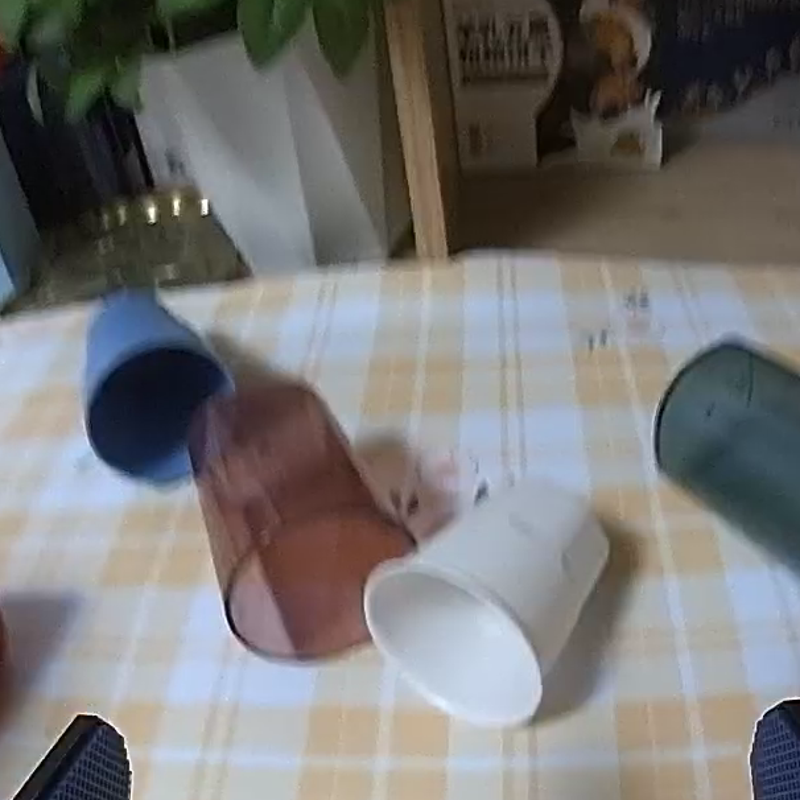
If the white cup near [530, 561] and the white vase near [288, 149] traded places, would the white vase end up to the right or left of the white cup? right
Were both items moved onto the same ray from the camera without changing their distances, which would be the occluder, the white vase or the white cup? the white cup
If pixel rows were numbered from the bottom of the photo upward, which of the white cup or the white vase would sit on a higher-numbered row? the white vase
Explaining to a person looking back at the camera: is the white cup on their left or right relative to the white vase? left
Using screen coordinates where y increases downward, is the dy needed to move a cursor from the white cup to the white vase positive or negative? negative
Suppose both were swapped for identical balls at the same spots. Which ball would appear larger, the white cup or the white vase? the white cup
